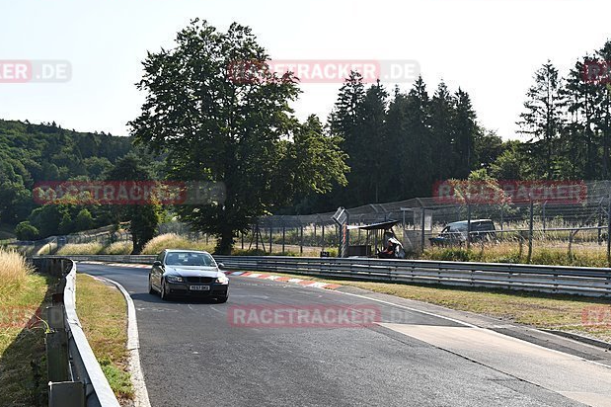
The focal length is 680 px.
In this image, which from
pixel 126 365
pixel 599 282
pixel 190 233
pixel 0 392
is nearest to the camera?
pixel 0 392

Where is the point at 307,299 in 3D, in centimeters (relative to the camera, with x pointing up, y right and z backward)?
(-263, 5, -1868)

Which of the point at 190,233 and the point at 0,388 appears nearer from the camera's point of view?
the point at 0,388

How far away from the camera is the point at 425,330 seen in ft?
42.7

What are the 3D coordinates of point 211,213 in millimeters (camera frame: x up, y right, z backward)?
(-701, -6294, -46202)

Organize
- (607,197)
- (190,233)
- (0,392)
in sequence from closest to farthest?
(0,392) → (607,197) → (190,233)

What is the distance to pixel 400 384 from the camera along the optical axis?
7908 mm

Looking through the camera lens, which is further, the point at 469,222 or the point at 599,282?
the point at 469,222

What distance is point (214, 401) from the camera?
697 centimetres

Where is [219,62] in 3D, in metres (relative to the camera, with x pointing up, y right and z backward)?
(9.48, -5.78, -46.57)

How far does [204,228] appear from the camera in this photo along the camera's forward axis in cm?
4695

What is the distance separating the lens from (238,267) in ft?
131

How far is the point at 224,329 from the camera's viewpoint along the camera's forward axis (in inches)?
483

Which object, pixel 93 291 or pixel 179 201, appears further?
pixel 179 201

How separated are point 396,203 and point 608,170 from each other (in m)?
43.4

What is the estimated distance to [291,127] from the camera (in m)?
46.9

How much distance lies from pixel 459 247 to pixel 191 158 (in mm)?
21856

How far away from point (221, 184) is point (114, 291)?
26.2 meters

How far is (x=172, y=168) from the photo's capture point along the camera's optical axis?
154 feet

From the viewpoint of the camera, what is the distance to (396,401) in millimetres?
7057

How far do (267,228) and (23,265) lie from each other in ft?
75.6

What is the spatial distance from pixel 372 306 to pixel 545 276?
6.03 metres

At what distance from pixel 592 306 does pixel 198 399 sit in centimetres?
1273
